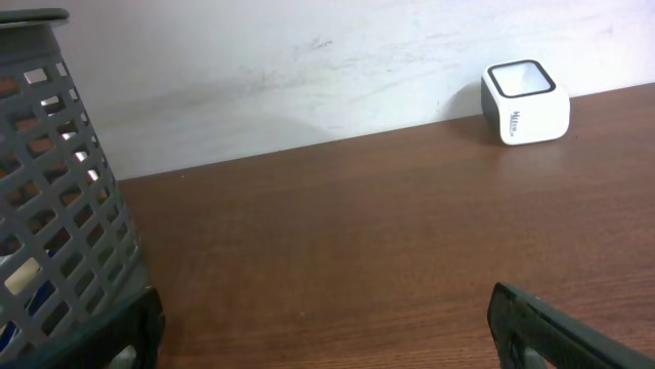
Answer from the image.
Query: Align with the grey perforated basket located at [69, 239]: left or right?
Result: Left
Query: Estimate how much forward motion is left before the fingertips draw even with the grey perforated basket. Use cm. A rough figure will do.
Result: 16 centimetres
